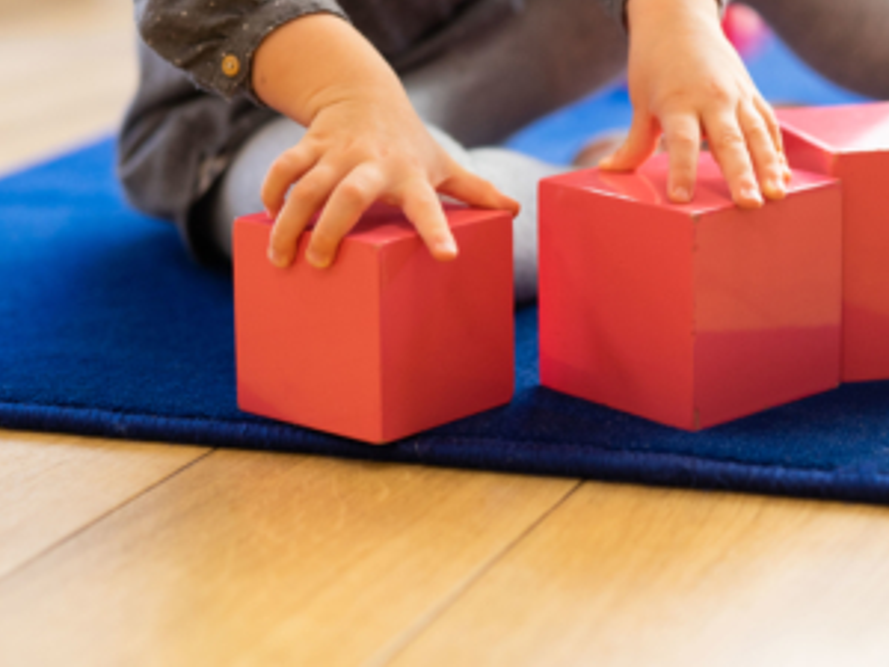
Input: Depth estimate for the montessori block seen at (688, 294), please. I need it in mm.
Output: The depth is 1063 mm.
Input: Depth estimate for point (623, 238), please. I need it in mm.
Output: The depth is 1086 mm.
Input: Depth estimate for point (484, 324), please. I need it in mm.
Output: The depth is 1098 mm.
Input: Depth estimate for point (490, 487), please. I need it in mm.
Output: The depth is 1057 mm.
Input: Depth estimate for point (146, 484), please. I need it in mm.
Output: The depth is 1061 mm.
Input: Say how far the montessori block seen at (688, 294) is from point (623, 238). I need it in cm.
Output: Best guess: 4.1 cm.
